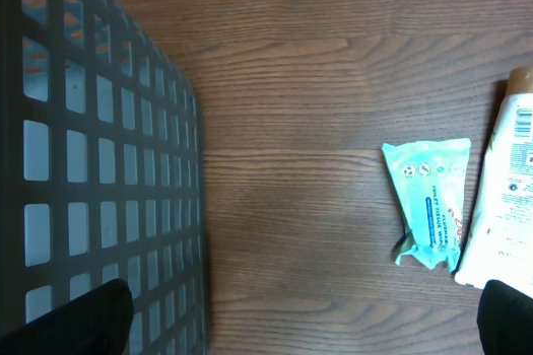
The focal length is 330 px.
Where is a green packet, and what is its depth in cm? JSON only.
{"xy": [425, 163], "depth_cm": 31.5}
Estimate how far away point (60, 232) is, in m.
0.15
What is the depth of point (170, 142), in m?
0.28
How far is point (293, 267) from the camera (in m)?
0.36
